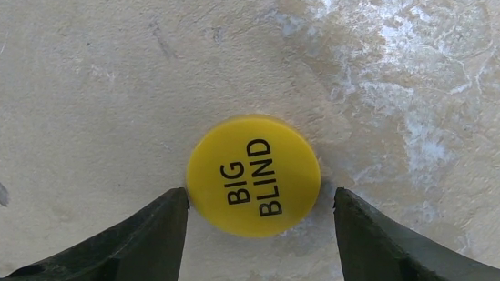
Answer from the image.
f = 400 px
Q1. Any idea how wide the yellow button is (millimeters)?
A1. Roughly 50 mm.

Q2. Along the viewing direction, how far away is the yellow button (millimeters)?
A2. The depth is 145 mm.

